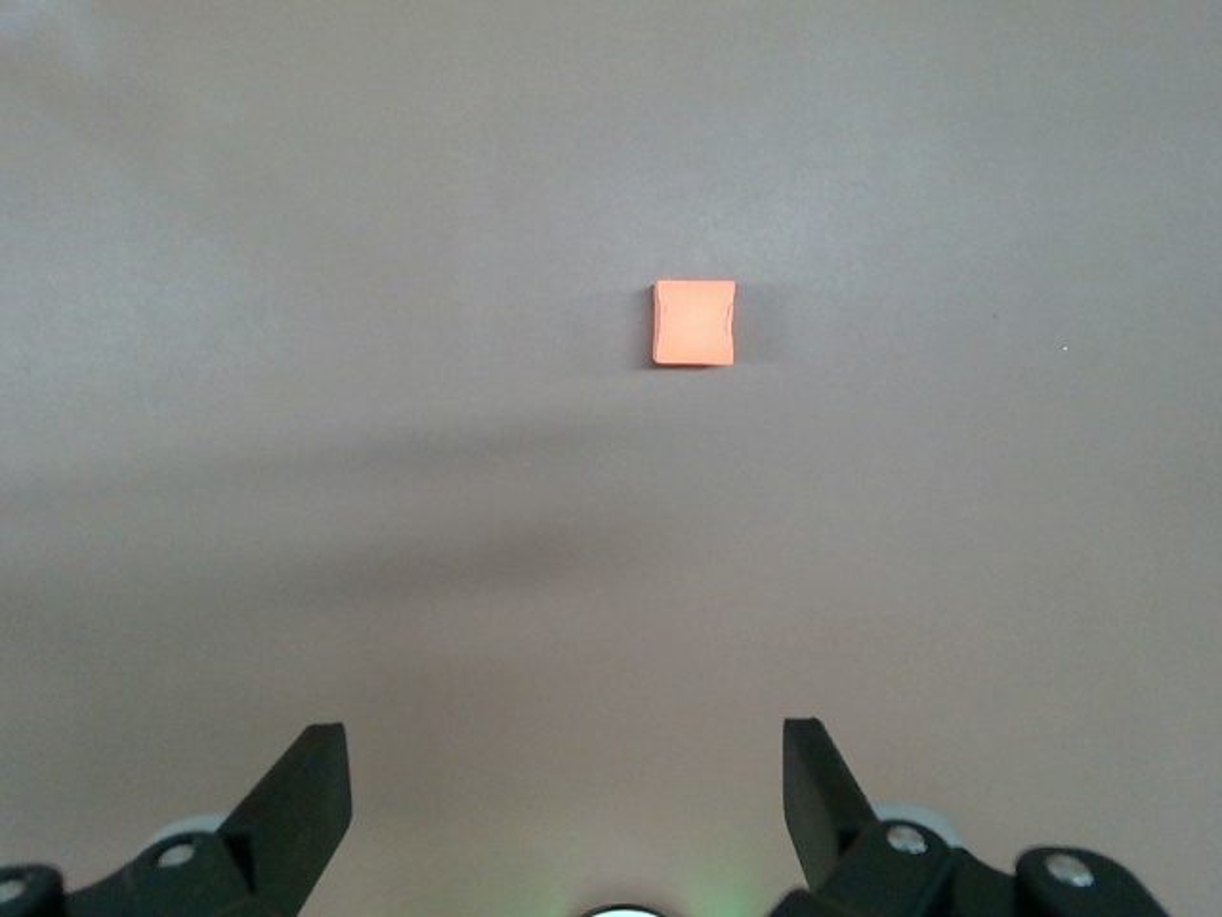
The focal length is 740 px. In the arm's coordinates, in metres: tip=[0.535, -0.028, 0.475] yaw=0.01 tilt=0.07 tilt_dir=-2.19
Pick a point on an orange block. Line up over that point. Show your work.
Orange block: at (694, 310)
Spot straight below the gripper: (622, 432)
Offset right in the image ≈ 0.058 m
Offset up in the image ≈ 0.101 m
Image right, in the arm's axes = (cos(yaw), sin(yaw)) = (cos(0.01), sin(0.01)) = (1.000, 0.010)
Image up, in the arm's axes = (-sin(yaw), cos(yaw)) = (-0.010, 1.000)
Move = offset right · image right + offset up · image up = 0.058 · (1.000, 0.010) + 0.101 · (-0.010, 1.000) = (0.057, 0.102) m
Goal = tip + move = (0.535, -0.028) + (0.057, 0.102) = (0.592, 0.074) m
Distance to move = √(0.057² + 0.102²) = 0.117 m
Lined up already (within 0.02 m)? 0.117 ≥ 0.02, so no
